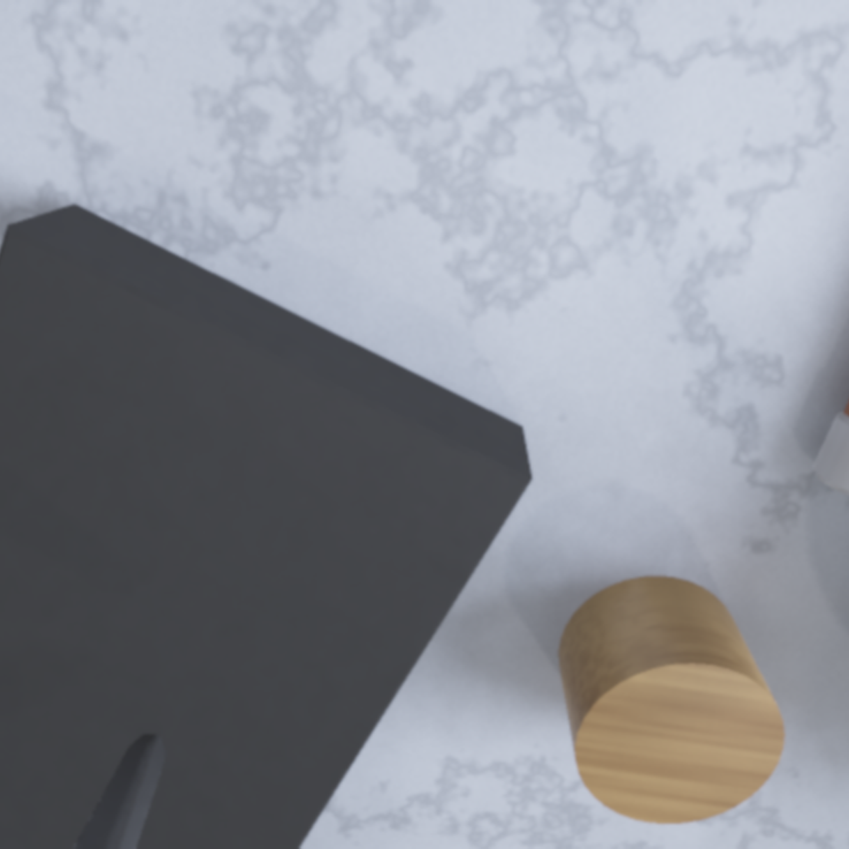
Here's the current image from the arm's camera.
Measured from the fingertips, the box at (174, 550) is six centimetres away.
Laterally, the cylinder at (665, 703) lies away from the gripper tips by two centimetres to the right.
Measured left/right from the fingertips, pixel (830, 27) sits four centimetres to the right.
